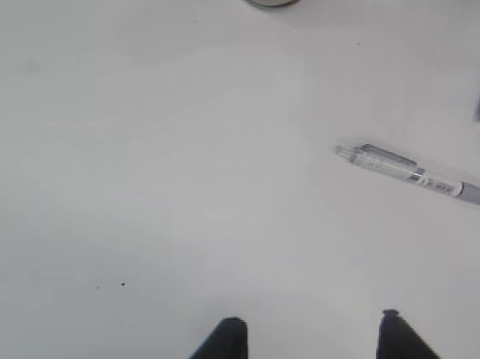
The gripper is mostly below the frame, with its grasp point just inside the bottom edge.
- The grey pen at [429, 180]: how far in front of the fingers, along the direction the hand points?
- 9 in
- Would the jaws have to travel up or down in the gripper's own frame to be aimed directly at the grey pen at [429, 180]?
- down
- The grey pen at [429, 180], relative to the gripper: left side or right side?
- right
